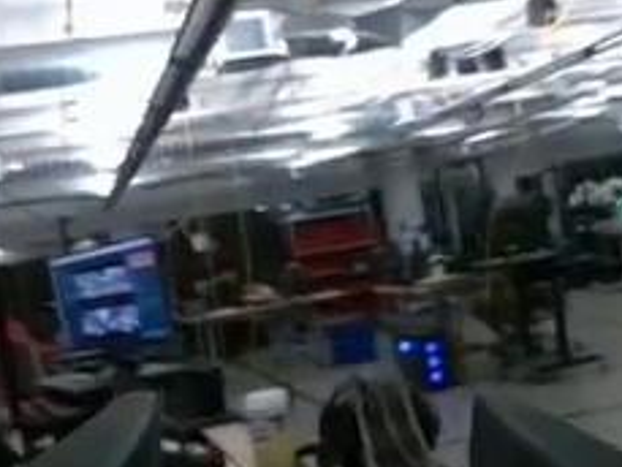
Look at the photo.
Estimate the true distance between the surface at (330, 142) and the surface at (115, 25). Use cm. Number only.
168.9

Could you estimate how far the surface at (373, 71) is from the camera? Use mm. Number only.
6313

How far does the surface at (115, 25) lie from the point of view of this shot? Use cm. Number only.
547.6

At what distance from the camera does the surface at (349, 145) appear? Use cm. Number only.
628.1

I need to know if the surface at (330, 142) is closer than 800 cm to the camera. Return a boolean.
True

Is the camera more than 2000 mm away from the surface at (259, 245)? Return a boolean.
True

